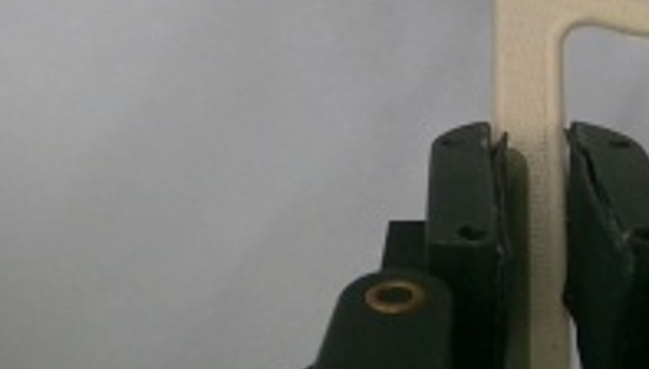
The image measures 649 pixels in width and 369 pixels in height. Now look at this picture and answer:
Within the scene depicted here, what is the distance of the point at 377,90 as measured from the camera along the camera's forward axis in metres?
0.164

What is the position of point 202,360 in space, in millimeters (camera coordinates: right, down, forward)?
(-26, 39, 168)

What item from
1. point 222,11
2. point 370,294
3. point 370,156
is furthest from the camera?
point 222,11

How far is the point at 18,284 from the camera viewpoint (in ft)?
0.625

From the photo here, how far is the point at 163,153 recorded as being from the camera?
18.2 cm

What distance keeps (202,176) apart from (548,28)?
0.328ft

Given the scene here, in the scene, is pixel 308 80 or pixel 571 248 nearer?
pixel 571 248

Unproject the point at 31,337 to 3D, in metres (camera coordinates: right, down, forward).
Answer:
(-0.068, 0.036, 0.186)

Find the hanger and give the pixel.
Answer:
(532, 77)

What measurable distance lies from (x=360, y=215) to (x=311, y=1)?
54 mm

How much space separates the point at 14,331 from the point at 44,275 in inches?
0.58

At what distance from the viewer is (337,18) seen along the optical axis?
170 millimetres

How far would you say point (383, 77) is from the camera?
164 mm

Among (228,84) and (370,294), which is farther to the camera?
(228,84)

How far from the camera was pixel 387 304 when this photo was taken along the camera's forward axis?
0.071 meters

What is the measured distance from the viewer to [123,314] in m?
0.178

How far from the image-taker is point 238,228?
0.560ft
